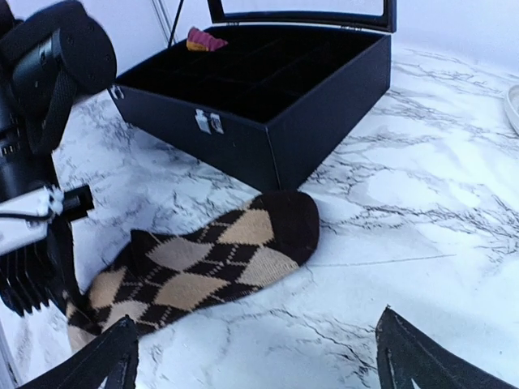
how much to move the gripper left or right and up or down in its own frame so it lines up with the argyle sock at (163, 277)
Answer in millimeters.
left 69 millimeters / down 59 millimeters
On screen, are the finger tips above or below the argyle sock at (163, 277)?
below
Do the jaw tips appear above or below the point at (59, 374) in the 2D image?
above
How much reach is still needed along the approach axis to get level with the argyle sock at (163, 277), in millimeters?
91 millimeters
